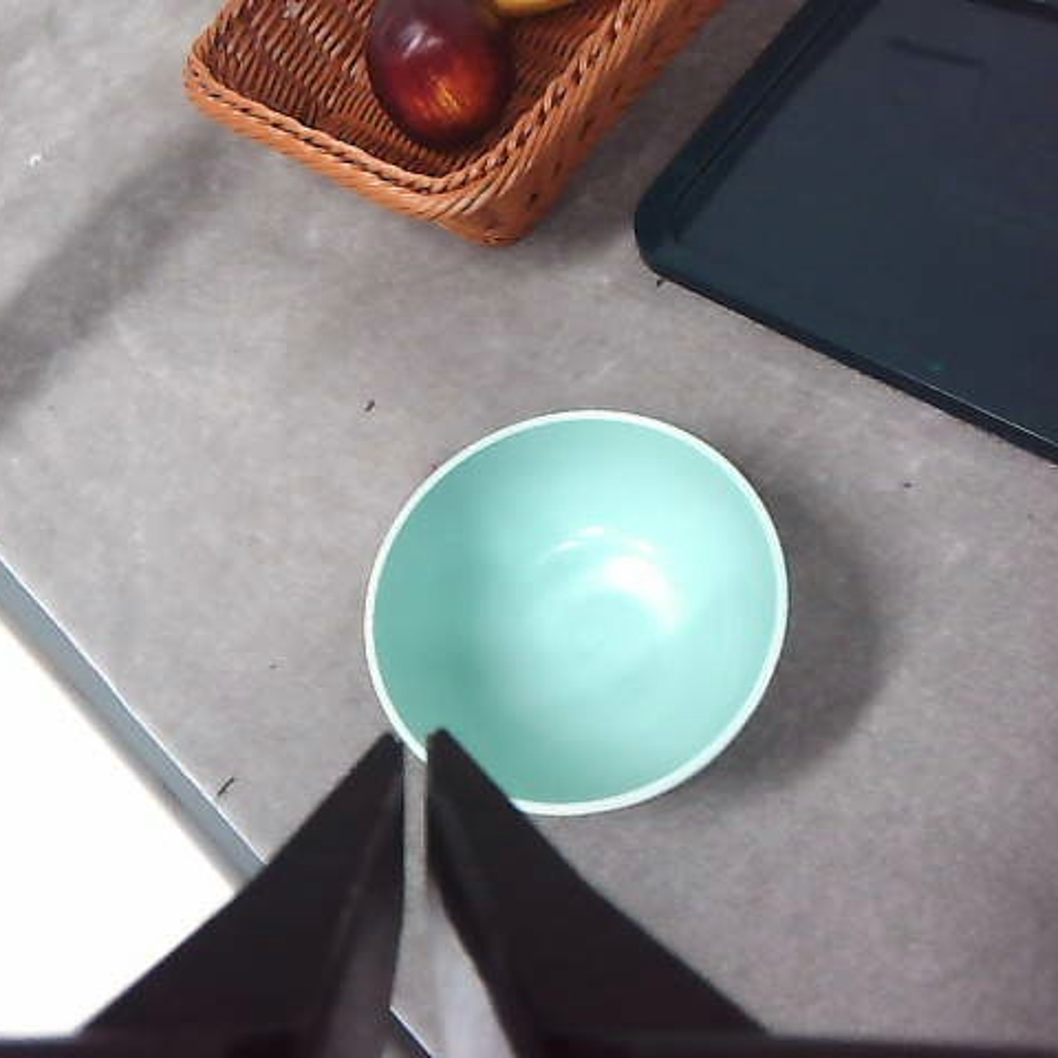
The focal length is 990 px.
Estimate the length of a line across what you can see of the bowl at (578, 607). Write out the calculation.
Physical span ≈ 11.6 cm
Edges: (394, 518), (760, 697)
Span in pixels = sqrt((760 - 394)^2 + (697 - 518)^2) = 407 px
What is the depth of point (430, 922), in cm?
31.3
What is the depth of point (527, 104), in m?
0.419
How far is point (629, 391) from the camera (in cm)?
36.2
